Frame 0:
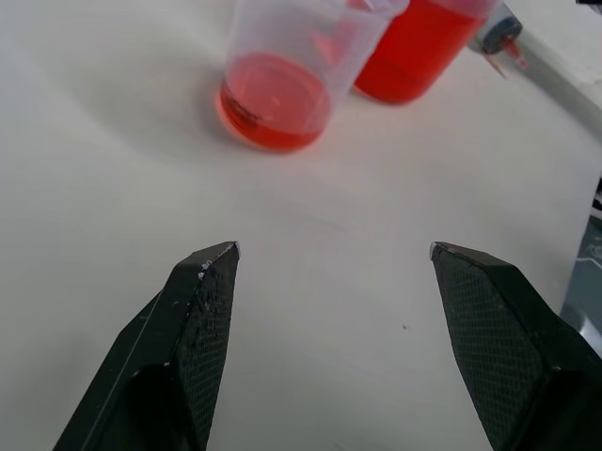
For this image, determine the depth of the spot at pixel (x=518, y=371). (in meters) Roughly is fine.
It's about 0.06m away.

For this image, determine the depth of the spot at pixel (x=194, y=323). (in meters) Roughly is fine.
The camera is 0.07m from the spot at pixel (x=194, y=323).

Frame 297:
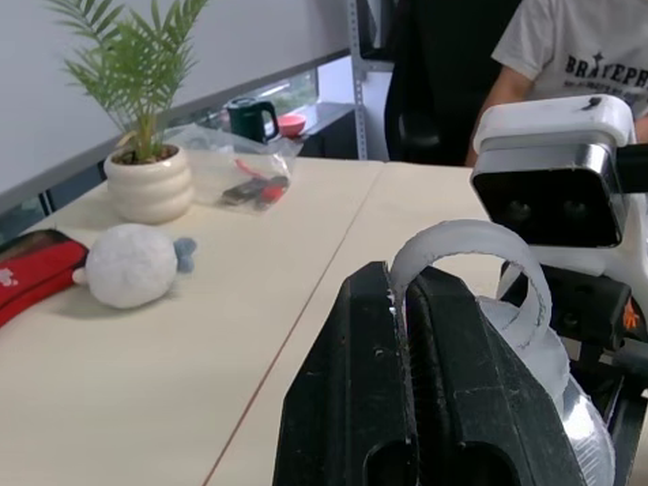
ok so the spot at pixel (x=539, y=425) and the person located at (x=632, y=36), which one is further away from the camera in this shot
I'd go with the person located at (x=632, y=36).

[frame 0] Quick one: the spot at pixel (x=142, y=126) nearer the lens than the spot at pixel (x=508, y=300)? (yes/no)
no

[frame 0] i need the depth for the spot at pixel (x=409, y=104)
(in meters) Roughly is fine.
Maybe 0.28m.

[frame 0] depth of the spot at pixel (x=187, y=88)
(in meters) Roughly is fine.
Its depth is about 0.21m.

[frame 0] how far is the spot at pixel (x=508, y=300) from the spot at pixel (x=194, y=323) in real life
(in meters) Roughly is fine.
approx 0.06m

